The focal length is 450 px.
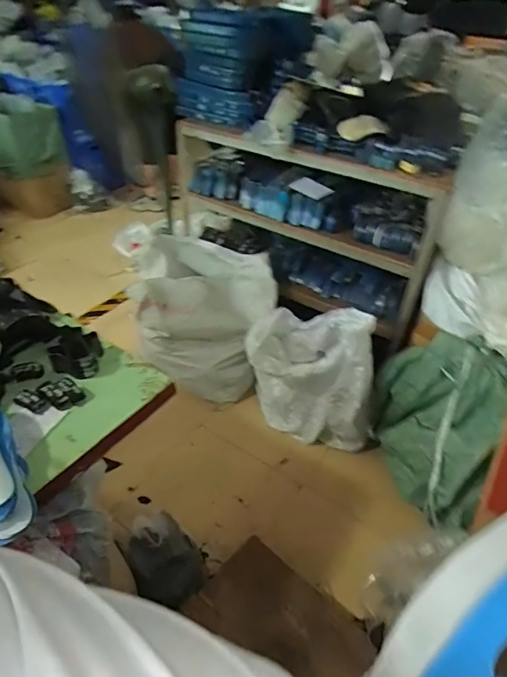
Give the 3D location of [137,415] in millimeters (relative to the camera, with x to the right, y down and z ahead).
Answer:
(-266, 176, 1038)

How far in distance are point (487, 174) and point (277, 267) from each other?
1.028 m

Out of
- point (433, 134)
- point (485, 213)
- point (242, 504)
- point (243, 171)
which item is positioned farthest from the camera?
point (243, 171)

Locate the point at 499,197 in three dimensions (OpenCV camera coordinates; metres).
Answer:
(0.737, -0.421, 1.359)

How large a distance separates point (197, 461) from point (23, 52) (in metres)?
1.799

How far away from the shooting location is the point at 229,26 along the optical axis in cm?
133.1

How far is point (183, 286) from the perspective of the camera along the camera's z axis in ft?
6.175

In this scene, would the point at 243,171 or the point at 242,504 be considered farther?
the point at 243,171

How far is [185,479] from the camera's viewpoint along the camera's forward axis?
1742mm

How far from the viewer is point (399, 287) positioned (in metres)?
1.670

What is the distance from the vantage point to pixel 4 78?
185.1 centimetres

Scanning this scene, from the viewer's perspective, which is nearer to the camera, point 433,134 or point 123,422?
point 123,422

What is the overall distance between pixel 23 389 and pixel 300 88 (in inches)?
49.67

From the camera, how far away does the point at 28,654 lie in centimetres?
14.6

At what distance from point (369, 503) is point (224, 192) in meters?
1.389

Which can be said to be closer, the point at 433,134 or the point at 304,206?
the point at 433,134

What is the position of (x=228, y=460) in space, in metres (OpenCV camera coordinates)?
(-0.097, 0.477, 1.777)

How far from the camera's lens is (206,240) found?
1.992 meters

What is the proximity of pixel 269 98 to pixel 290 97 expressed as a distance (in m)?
0.193

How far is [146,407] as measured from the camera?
3.450ft

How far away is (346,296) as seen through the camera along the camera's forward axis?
1893mm

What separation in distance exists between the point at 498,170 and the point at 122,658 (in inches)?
59.34

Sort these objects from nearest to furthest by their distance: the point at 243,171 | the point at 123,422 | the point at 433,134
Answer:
1. the point at 123,422
2. the point at 433,134
3. the point at 243,171
